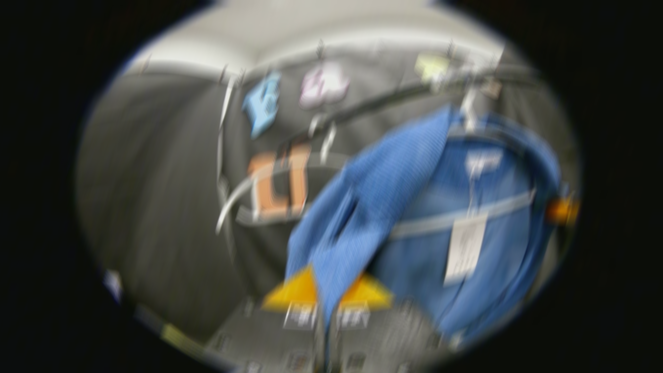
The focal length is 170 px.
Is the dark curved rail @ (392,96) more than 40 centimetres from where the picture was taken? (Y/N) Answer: N.
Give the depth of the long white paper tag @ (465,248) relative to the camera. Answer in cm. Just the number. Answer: 11.9
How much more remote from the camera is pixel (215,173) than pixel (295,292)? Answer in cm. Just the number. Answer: 56.6
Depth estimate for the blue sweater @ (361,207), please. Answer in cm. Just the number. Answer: 11.1
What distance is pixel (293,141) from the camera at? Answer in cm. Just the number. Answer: 38.3
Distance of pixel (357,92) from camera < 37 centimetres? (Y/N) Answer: N.
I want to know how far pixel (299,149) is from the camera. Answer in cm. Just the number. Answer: 63.9
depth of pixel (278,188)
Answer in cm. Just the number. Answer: 66.2
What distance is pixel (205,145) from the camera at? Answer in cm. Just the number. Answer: 61.2
